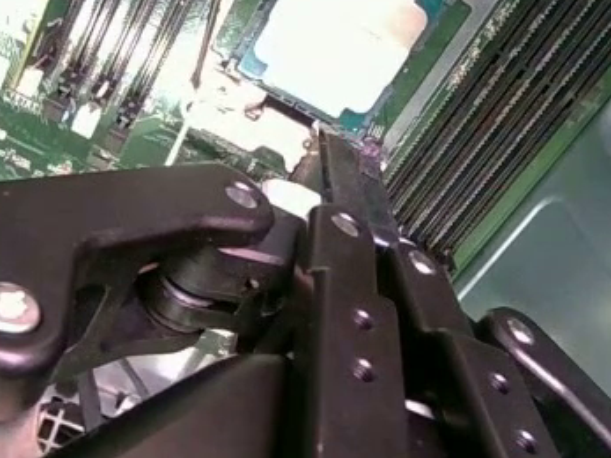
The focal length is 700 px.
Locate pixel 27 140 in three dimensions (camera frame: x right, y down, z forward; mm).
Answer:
(-97, -31, 239)

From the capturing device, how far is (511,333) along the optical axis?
11.8cm

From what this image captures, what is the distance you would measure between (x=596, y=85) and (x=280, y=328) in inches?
6.73

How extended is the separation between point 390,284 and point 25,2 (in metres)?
0.16

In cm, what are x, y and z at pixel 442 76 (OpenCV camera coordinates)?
(4.5, -5.0, 22.8)

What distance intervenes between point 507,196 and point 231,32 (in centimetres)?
11.3

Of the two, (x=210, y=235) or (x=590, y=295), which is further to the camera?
(x=590, y=295)

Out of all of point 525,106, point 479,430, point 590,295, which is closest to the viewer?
point 479,430

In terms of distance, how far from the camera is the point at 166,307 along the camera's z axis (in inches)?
4.28

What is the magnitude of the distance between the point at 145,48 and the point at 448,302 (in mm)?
144

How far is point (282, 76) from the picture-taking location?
0.726 feet

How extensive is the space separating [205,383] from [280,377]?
0.01 metres

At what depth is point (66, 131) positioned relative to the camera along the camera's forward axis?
23.7 cm

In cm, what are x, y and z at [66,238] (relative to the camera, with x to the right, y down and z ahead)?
(-2.9, 0.1, 8.3)

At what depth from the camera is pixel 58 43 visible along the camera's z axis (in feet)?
0.71

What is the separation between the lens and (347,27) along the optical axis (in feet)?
0.69

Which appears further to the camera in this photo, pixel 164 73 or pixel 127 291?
pixel 164 73

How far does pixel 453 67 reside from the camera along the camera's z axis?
0.23 meters

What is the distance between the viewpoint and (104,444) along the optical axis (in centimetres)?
6.6

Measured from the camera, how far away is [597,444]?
0.10 m

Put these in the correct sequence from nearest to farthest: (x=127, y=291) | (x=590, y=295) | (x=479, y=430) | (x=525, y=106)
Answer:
(x=479, y=430)
(x=127, y=291)
(x=590, y=295)
(x=525, y=106)

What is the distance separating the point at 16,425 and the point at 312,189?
88 millimetres
